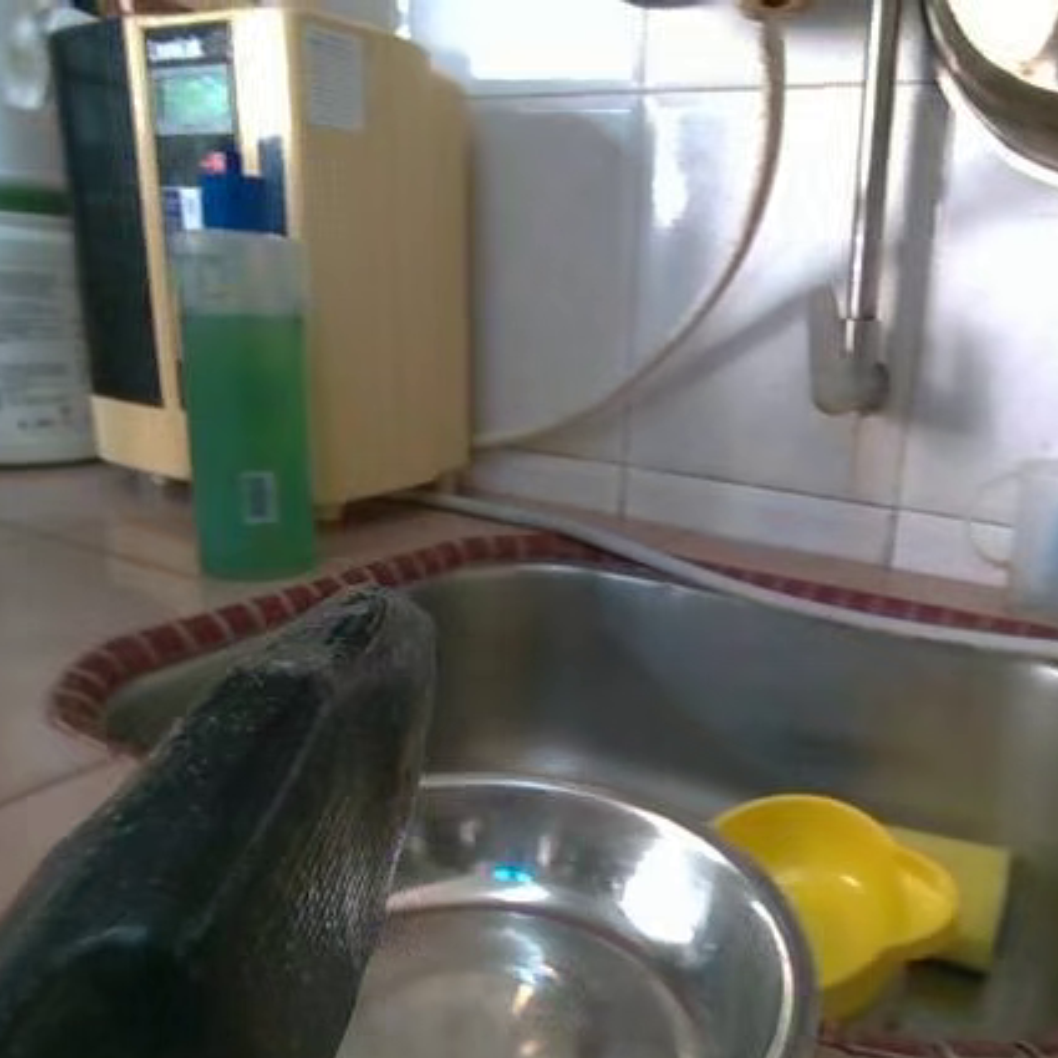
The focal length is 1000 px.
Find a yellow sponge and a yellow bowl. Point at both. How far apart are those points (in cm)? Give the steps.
Yellow sponge: pixel (982, 870), depth ≈ 52.5 cm
Yellow bowl: pixel (872, 902), depth ≈ 45.8 cm
Difference in the image plane ≈ 7.2 cm
Depth difference = 52.5 - 45.8 = 6.7 cm
Total distance = √(difference in the image plane² + depth difference²) = √(7.2² + 6.7²) = 9.8 cm
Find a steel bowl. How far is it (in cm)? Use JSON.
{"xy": [583, 1019], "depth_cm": 22.3}
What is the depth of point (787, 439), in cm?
64.5
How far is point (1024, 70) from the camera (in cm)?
47.9
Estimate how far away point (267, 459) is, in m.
0.511
